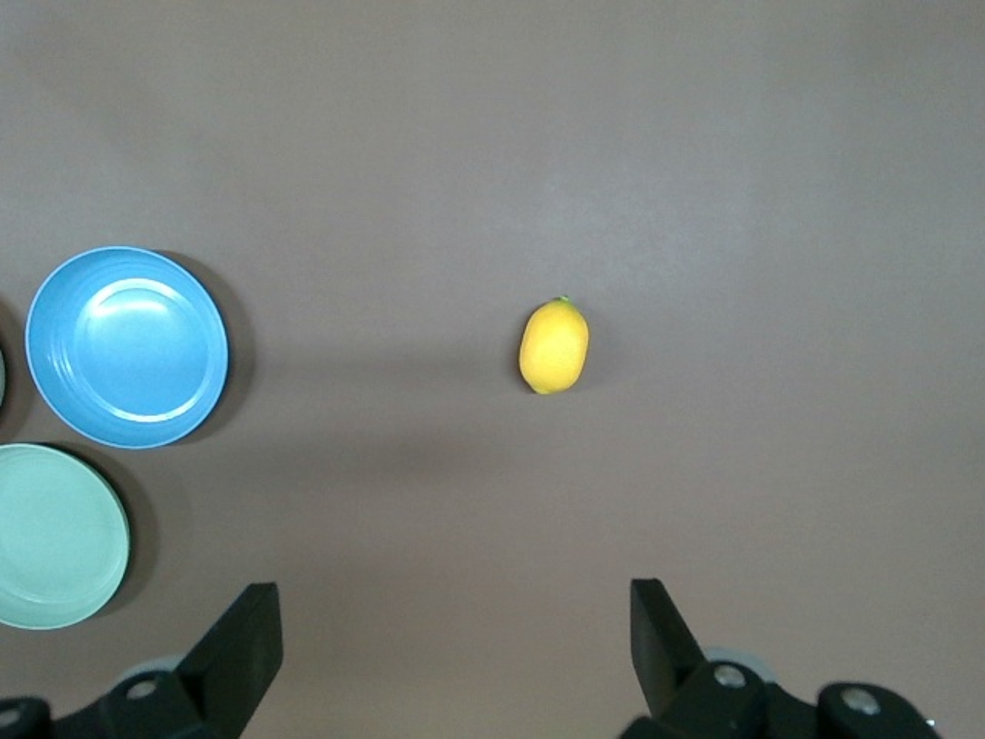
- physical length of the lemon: 0.090 m
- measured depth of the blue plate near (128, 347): 0.596 m
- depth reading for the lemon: 0.525 m
